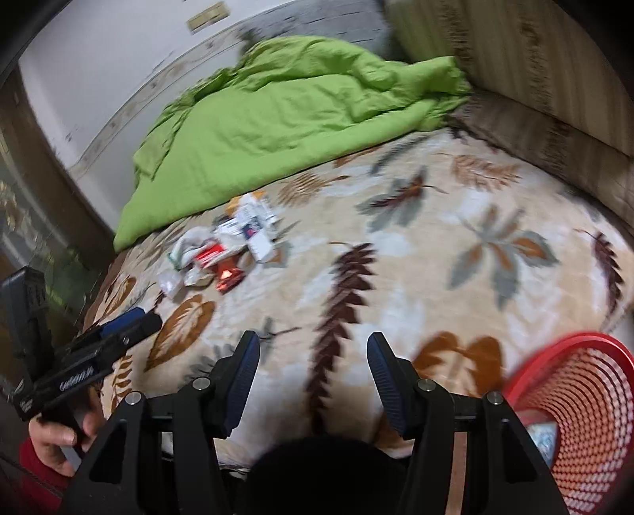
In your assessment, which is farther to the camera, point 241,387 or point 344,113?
point 344,113

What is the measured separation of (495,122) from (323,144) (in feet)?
1.366

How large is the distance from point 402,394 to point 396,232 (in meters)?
0.260

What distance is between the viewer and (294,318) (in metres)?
0.271

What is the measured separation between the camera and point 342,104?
0.559 metres

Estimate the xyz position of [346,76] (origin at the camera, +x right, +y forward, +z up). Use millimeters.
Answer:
(101, 538, 584)

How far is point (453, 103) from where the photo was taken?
0.418 metres

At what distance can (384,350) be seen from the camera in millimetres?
102

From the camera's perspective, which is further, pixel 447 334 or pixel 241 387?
pixel 447 334

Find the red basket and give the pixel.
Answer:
[575,412]

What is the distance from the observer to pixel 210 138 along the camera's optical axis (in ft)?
1.971

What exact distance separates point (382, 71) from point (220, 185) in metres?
0.550

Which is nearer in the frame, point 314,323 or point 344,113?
point 314,323

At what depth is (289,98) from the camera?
22.40 inches

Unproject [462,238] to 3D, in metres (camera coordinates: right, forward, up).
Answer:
(0.181, 0.253, 0.043)

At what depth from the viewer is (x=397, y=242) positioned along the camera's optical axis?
0.289 meters

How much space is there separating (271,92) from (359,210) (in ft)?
1.778

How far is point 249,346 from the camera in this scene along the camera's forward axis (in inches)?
4.25
